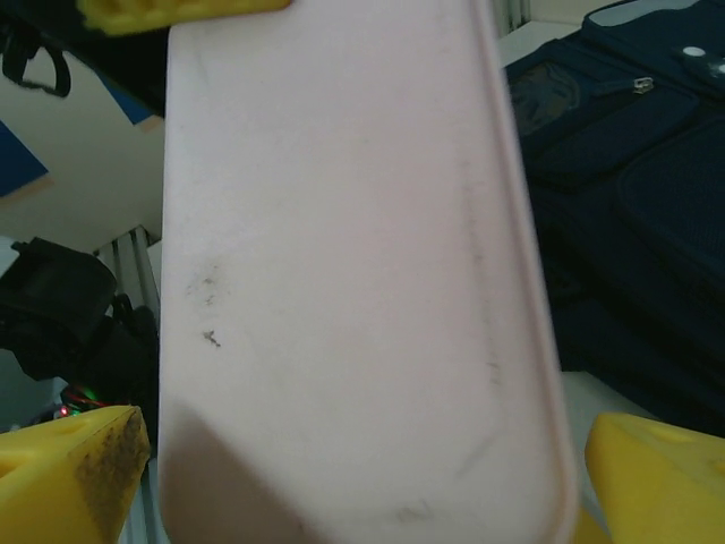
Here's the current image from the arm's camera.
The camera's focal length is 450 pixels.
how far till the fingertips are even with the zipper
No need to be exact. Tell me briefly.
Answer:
I'd say 280mm.
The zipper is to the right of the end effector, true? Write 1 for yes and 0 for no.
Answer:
1
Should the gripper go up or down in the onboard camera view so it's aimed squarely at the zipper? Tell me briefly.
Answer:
The answer is up.
